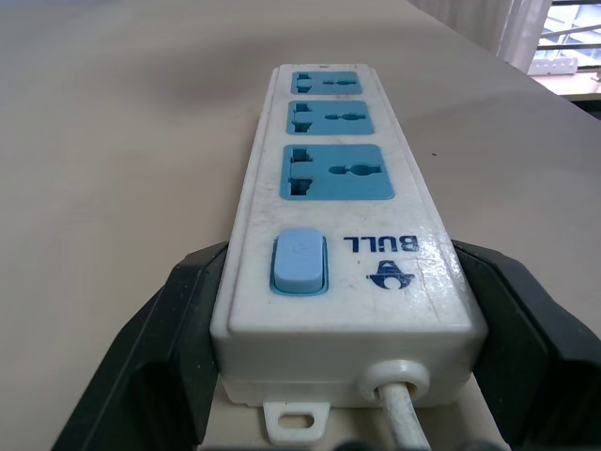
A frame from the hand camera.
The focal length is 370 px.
Along the camera's viewing axis, point (262,185) is 11.2 cm out.
Along the camera's viewing axis, point (304,240) is 8.8 cm out.
Along the camera's viewing axis, point (467,368) is 8.0 cm out.
Along the camera's viewing axis, point (254,232) is 9.5 cm out.
Along the camera's viewing axis, point (338,427) is 9.1 cm out.
